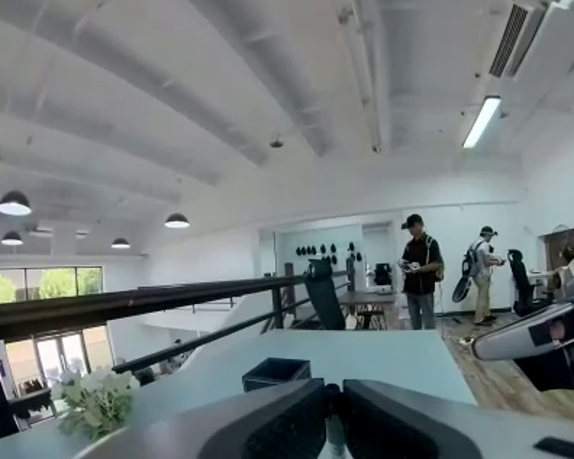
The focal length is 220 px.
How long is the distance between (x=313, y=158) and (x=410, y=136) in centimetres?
214.4

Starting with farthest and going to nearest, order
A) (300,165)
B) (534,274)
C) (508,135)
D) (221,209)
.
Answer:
(221,209) > (300,165) > (508,135) > (534,274)

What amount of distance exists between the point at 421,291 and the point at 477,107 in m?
3.210

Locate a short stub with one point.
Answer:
(335,446)

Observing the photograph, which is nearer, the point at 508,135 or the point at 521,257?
the point at 521,257

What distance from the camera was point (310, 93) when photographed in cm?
324.0

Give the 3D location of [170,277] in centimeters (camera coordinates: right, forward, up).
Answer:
(-352.2, 631.7, -130.4)

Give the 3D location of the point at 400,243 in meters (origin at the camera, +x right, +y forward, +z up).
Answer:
(2.475, 4.394, -0.257)

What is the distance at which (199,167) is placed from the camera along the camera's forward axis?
531.5 cm

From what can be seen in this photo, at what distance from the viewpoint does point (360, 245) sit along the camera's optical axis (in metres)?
5.673

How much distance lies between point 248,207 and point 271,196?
0.667 m

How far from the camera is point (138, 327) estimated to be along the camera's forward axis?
6288 millimetres

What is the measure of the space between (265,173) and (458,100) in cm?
424.2

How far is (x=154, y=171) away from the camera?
4.840 meters

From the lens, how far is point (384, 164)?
14.215 ft

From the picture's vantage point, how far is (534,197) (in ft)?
8.711

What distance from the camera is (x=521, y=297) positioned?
65.37 inches

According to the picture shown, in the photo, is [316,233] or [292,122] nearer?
[292,122]
